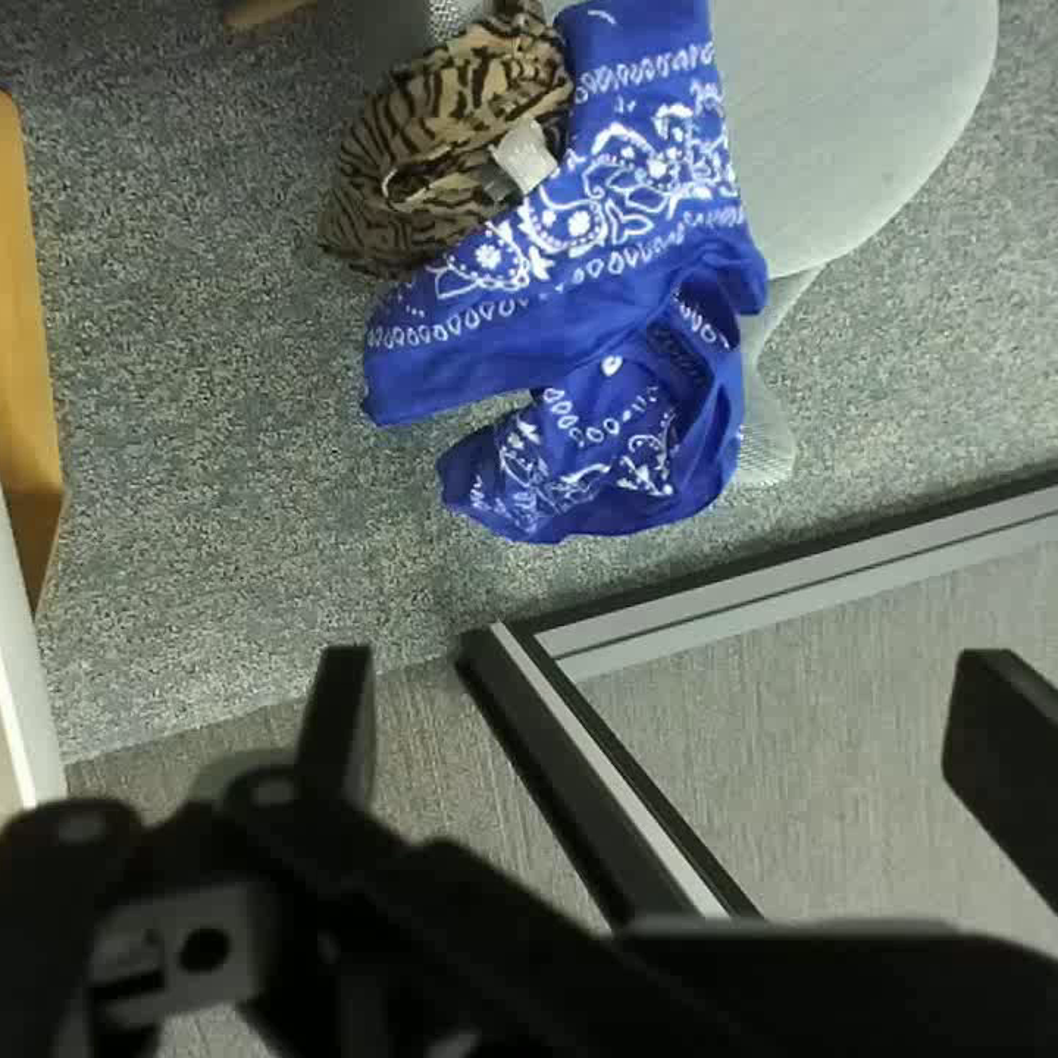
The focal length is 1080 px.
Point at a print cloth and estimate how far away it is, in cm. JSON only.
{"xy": [422, 185], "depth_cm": 48.2}
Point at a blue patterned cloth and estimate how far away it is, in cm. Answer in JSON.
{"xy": [579, 306], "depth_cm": 49.9}
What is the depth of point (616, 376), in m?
0.522
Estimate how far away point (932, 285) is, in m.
1.489
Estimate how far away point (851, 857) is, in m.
1.766
